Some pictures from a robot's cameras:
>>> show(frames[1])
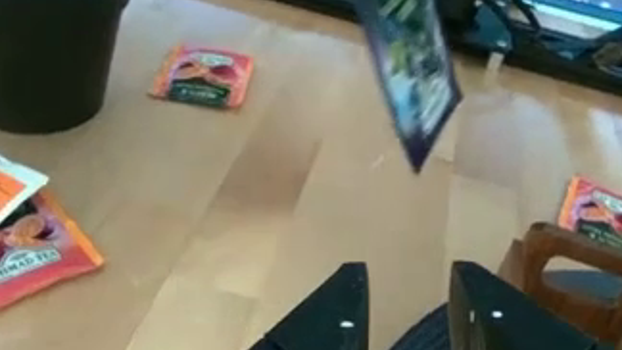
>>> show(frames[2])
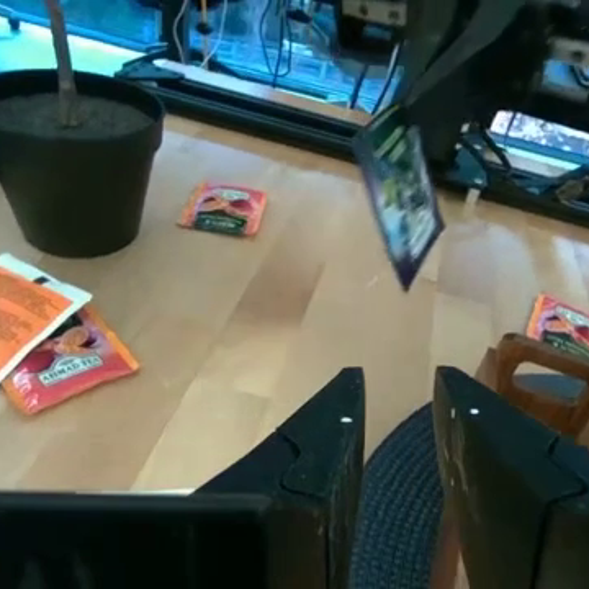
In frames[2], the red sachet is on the left.
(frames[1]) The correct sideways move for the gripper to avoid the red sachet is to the right.
